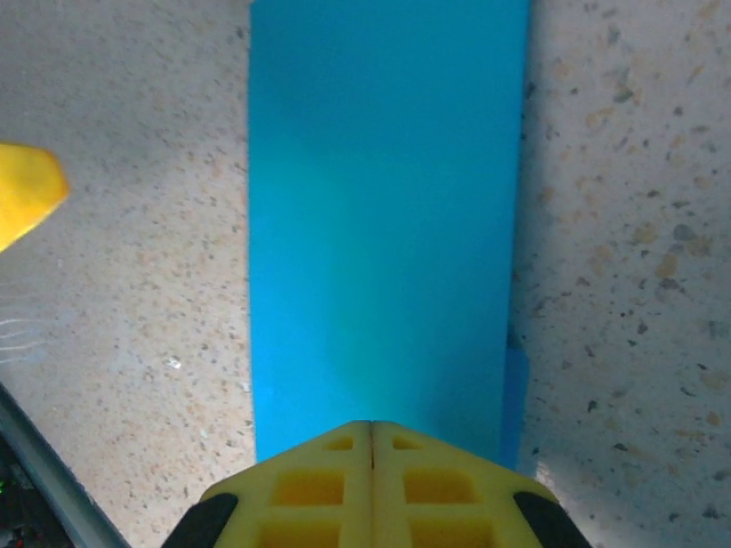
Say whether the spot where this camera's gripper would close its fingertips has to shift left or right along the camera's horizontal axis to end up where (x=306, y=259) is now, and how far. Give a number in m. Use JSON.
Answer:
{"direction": "left", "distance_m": 0.020}

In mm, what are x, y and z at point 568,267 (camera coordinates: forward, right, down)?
(92, 42, -2)

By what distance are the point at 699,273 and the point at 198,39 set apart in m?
0.18

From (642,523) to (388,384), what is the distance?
0.197ft

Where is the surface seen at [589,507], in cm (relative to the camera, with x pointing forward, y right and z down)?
(9.2, 4.6, 4.8)

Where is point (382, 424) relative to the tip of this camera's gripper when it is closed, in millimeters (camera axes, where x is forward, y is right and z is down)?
(-5, 2, -6)

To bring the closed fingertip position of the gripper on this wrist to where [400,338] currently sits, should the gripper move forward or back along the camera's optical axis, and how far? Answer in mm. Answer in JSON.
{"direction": "forward", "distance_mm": 20}

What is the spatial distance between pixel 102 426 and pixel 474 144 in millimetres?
271

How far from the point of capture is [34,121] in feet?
1.01

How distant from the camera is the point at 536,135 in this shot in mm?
95

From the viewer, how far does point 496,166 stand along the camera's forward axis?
9.7cm

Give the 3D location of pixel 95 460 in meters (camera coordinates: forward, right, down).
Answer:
(0.273, -0.168, 0.112)

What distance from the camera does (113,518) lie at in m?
0.26

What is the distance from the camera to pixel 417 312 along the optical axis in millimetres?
110

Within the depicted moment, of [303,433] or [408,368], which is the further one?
[303,433]

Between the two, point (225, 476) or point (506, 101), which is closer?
point (506, 101)

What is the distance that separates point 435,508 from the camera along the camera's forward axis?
0.06m

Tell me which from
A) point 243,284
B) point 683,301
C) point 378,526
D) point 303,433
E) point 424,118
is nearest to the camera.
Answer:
point 378,526

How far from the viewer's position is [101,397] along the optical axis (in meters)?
0.26

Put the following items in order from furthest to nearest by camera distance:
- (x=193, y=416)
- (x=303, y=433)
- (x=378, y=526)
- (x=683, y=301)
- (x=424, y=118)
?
(x=193, y=416)
(x=303, y=433)
(x=424, y=118)
(x=683, y=301)
(x=378, y=526)

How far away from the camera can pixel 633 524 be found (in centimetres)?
8.7

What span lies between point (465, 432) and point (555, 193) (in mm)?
57

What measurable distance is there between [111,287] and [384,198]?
0.632 feet

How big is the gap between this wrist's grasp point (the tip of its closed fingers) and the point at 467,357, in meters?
0.03

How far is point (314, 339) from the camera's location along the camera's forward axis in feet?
0.44

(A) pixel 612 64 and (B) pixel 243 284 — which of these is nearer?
(A) pixel 612 64

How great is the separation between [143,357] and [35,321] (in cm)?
17.9
